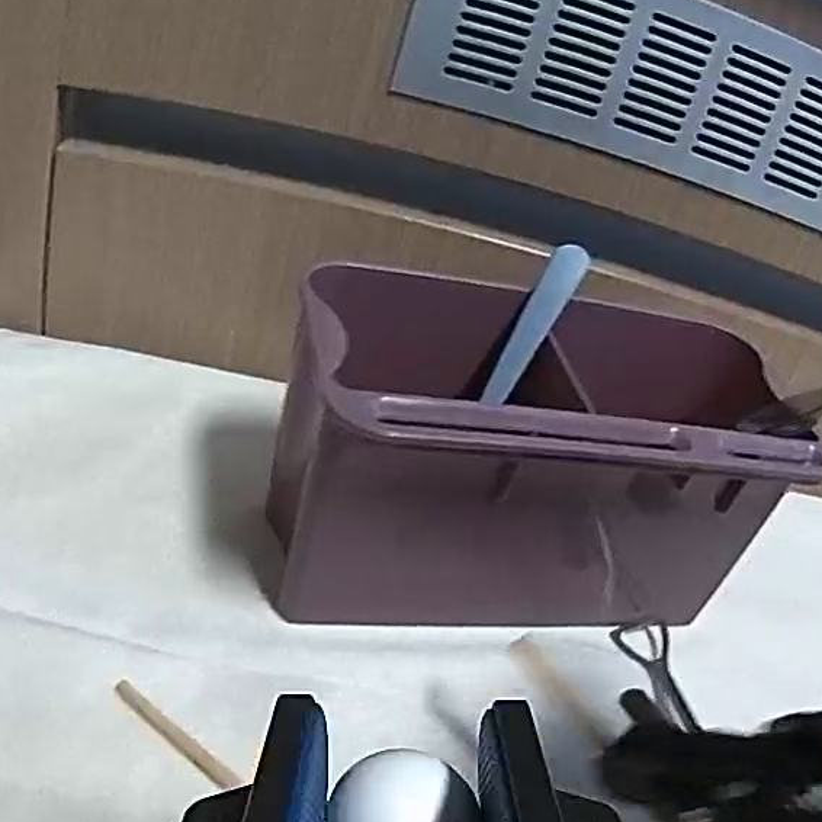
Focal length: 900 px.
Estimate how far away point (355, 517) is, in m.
0.278
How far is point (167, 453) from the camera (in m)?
0.359
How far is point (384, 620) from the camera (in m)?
0.319
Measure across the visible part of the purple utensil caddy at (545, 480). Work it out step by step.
Actual size ≈ 13.6 cm
Edges: (543, 265), (547, 626)
Size in pixels = √((547 - 543)² + (626 - 265)²) = 361 px
